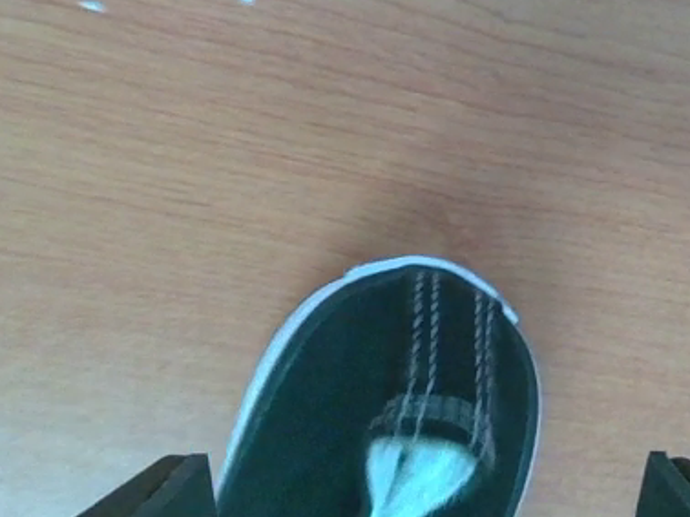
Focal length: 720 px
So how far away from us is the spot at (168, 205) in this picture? Approximately 17.3 cm
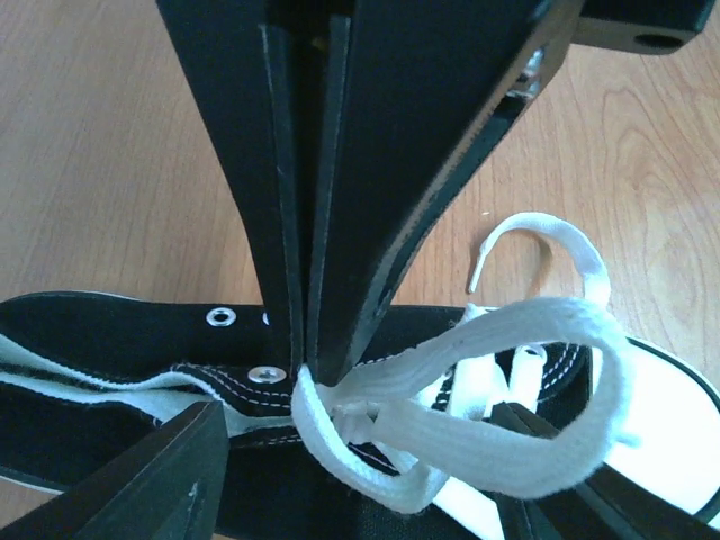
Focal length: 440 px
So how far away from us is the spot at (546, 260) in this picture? Approximately 19.8 cm
